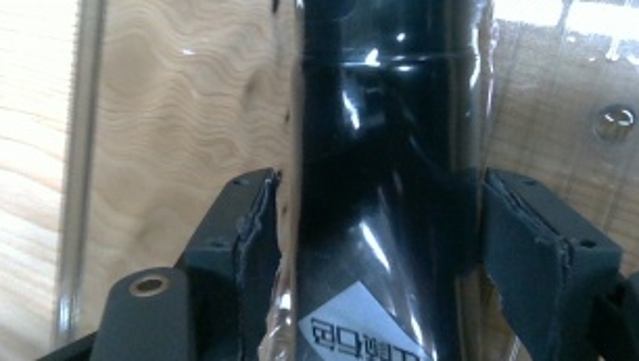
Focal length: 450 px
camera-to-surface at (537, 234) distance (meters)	0.072
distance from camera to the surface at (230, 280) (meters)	0.070
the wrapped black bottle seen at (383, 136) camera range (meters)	0.076
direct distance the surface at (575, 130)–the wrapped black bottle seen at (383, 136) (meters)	0.058
